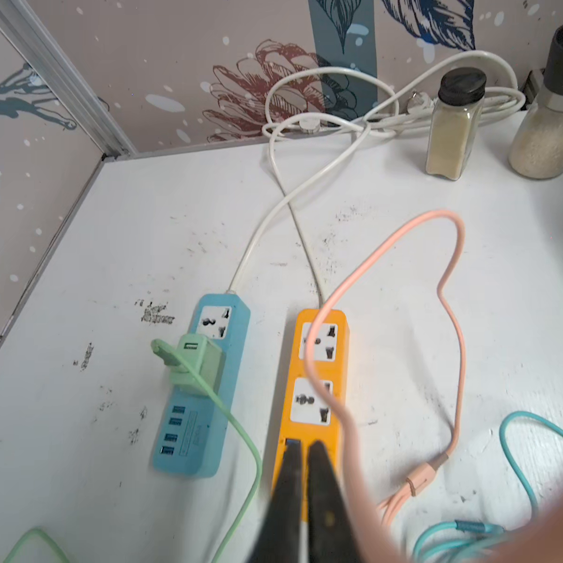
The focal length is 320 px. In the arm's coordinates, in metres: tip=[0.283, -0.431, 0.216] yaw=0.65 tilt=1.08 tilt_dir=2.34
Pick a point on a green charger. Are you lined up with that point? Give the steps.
Green charger: at (198, 362)
Going straight down, the gripper lands at: (360, 486)
Offset right in the image ≈ -0.116 m
Offset up in the image ≈ 0.079 m
Image right, in the arm's axes = (cos(yaw), sin(yaw)) = (cos(0.65), sin(0.65)) = (0.796, 0.605)
Image up, in the arm's axes = (-sin(yaw), cos(yaw)) = (-0.605, 0.796)
Move = offset right × image right + offset up × image up = -0.116 × (0.796, 0.605) + 0.079 × (-0.605, 0.796) = (-0.140, -0.007) m
Target = tip + move = (0.283, -0.431) + (-0.140, -0.007) = (0.143, -0.438) m
Distance to move = √((-0.140)² + (-0.007)²) = 0.140 m
Lined up (within 0.02 m)? 0.140 ≥ 0.02, so no
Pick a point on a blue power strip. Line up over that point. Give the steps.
Blue power strip: at (194, 438)
Going straight down, the gripper lands at: (360, 486)
Offset right in the image ≈ -0.136 m
Offset up in the image ≈ 0.034 m
Image right, in the arm's axes = (cos(yaw), sin(yaw)) = (cos(0.65), sin(0.65)) = (0.796, 0.605)
Image up, in the arm's axes = (-sin(yaw), cos(yaw)) = (-0.605, 0.796)
Move = offset right × image right + offset up × image up = -0.136 × (0.796, 0.605) + 0.034 × (-0.605, 0.796) = (-0.129, -0.055) m
Target = tip + move = (0.283, -0.431) + (-0.129, -0.055) = (0.154, -0.486) m
Distance to move = √((-0.129)² + (-0.055)²) = 0.140 m
Lined up already (within 0.02 m)? 0.140 ≥ 0.02, so no
